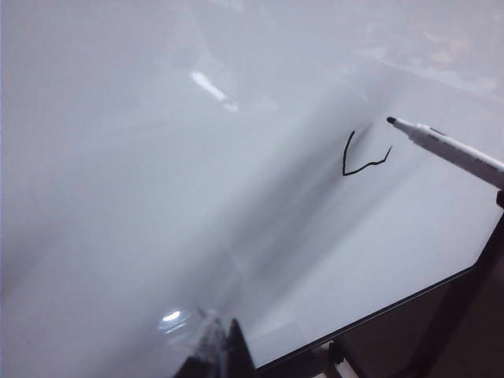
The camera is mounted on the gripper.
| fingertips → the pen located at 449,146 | 0.209 m |
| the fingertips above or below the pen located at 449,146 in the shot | below |
